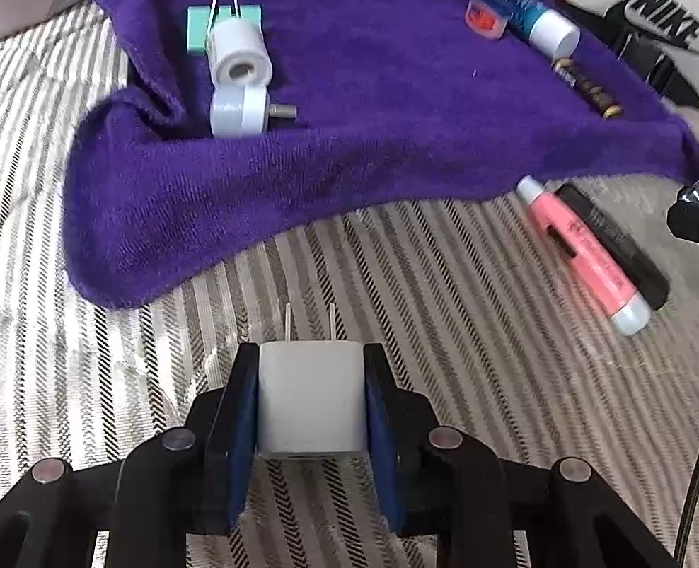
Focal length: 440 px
As seen in the photo, which lies farther from the camera: the mint binder clip at <199, 30> or the small red-blue sharpener at <484, 18>?
The small red-blue sharpener.
The blue-white bottle at <540, 21> vs the white plug adapter at <309, 395>: is the first one nearer the camera?
No.
Depth-wise, how much farther is the dark battery at <590, 90> than pixel <425, 545>? Measure in cm.
Around 14.4 cm.
Do you think pixel <151, 181> or pixel <555, 370> is closer to the camera?
Pixel <151, 181>.
what is distance between the white plug adapter at <309, 395> and the blue-white bottle at <540, 21>
Measure in cm.
Around 31.9 cm.
Determine the additional camera distance of pixel <391, 232> over pixel <210, 270>. Measure in cm.
Around 2.4 cm.
What's the camera's distance to pixel <600, 463>? Measure in cm.
Around 13.4 cm.
How far from the mint binder clip at <199, 30> is the small red-blue sharpener at <484, 18>? Measure in cm.
Around 20.4 cm.
